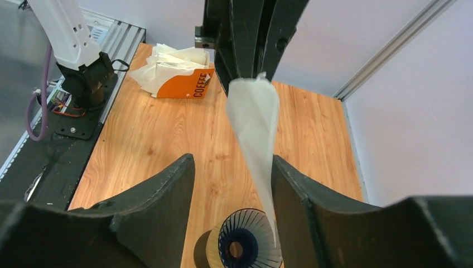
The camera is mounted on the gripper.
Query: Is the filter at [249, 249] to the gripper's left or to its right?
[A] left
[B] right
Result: B
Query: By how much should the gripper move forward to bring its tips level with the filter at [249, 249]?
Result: 0.017 m
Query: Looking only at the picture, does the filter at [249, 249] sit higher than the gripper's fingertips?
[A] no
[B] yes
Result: A
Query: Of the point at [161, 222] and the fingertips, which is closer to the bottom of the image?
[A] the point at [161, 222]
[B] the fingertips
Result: A
